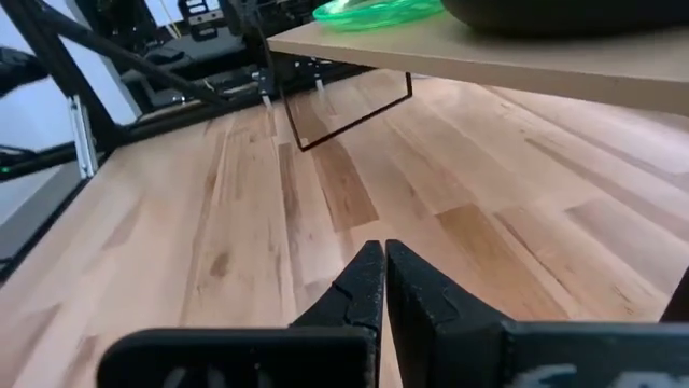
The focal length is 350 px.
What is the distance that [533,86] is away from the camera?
157 mm

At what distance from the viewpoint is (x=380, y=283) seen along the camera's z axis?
75 millimetres

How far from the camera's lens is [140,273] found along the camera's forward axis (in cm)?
33.7

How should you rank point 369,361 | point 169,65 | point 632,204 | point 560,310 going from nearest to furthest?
point 369,361
point 560,310
point 632,204
point 169,65

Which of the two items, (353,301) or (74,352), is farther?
(74,352)

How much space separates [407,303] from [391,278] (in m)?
0.011

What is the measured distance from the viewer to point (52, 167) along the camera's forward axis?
2.188 feet

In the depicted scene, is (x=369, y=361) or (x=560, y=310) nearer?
(x=369, y=361)

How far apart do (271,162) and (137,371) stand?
449 mm

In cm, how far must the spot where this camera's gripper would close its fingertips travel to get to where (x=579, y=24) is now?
13.9

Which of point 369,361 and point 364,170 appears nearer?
point 369,361

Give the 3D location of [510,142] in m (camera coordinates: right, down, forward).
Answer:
(0.174, -0.057, 0.380)

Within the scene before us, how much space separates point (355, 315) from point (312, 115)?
1.771 feet

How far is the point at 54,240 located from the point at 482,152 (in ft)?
1.715

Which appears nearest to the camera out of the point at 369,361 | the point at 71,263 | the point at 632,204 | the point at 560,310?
the point at 369,361

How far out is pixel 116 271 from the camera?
34.9cm

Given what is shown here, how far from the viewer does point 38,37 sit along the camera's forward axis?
0.550 meters

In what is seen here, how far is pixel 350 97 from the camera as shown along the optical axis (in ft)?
1.984

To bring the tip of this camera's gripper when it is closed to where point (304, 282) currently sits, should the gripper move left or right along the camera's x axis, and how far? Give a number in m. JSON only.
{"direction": "left", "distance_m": 0.049}

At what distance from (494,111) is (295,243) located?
0.305 m

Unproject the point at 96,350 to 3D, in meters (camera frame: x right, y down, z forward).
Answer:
(-0.200, 0.122, 0.270)

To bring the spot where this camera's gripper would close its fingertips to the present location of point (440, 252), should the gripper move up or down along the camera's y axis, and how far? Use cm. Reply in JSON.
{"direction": "down", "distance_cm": 2.7}

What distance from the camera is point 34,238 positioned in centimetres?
44.9

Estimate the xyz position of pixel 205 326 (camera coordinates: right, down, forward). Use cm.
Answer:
(-11.3, 10.1, 26.7)

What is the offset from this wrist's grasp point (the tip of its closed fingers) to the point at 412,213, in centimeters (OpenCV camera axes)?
(4.5, -0.1, 21.0)

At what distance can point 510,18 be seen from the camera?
0.171 meters

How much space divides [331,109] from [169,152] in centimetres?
28.5
